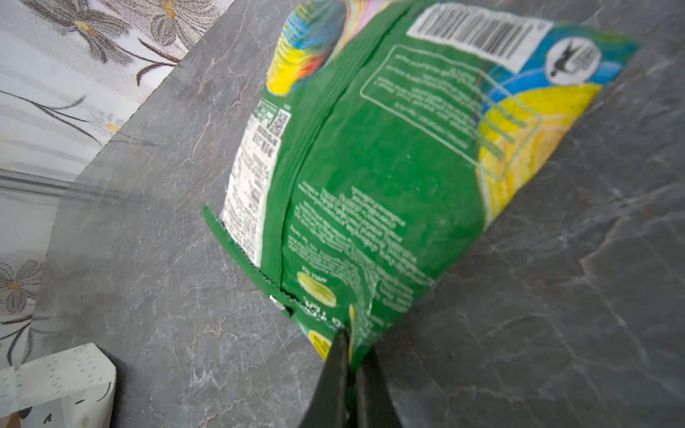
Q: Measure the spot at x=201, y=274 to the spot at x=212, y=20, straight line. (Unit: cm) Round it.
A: I'd say 29 cm.
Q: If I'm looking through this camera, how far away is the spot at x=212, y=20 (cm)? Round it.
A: The spot at x=212, y=20 sits about 29 cm away.
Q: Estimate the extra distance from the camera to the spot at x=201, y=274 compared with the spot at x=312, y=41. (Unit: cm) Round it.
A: Roughly 8 cm farther from the camera.
